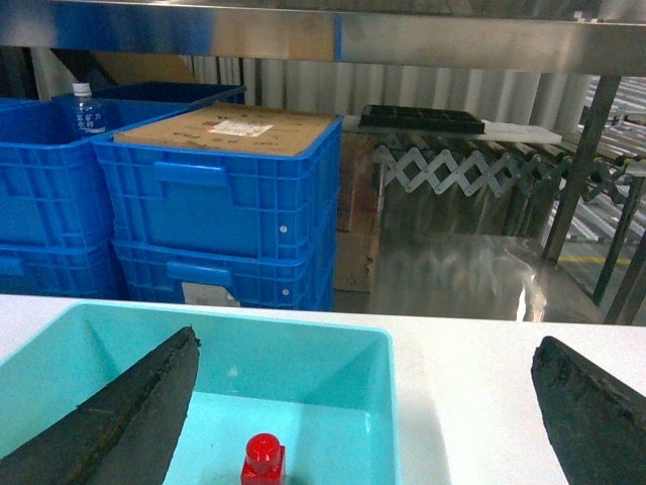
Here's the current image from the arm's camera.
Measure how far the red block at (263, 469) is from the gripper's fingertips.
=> Approximately 252 millimetres.
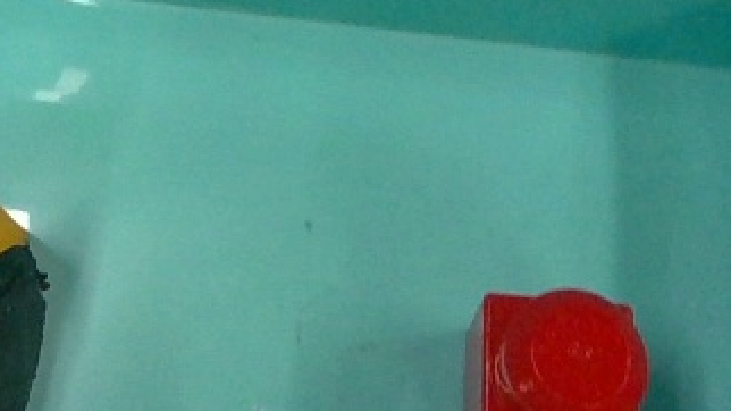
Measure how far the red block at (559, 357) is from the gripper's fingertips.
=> Approximately 73 millimetres.
